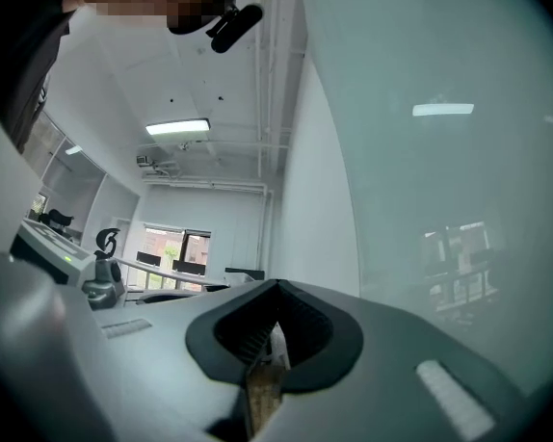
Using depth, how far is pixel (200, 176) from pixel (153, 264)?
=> 2.47 m
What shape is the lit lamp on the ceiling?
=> Rectangular
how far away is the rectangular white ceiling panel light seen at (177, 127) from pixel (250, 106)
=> 1.38 m
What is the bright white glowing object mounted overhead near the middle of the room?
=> A ceiling light
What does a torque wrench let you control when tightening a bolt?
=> How much torque is applied
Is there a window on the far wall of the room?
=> Yes, there is.
